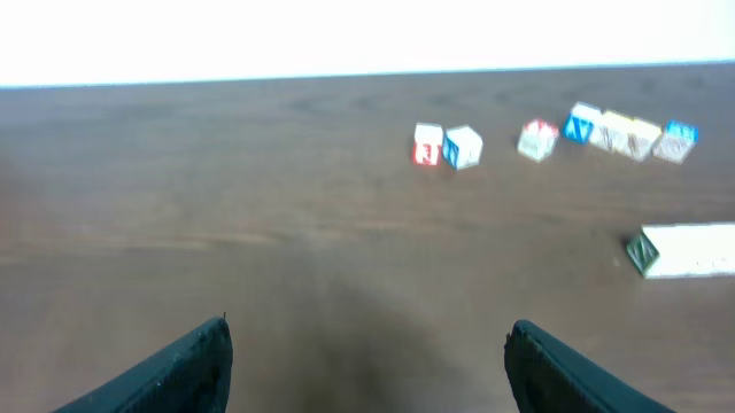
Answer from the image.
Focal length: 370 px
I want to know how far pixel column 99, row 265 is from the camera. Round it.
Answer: About 31 centimetres.
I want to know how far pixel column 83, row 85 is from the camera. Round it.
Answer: About 56 centimetres.
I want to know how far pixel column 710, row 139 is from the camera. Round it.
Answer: About 46 centimetres.
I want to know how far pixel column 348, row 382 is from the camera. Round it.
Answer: About 24 centimetres.
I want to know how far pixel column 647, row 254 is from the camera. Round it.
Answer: About 30 centimetres.
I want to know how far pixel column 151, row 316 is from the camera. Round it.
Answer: About 28 centimetres.
